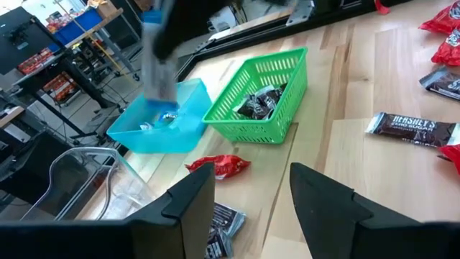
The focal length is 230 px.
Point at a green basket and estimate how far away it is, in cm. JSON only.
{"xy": [277, 68], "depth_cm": 37.7}
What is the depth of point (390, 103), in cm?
26.9
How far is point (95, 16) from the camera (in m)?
3.516
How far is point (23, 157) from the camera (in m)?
1.880
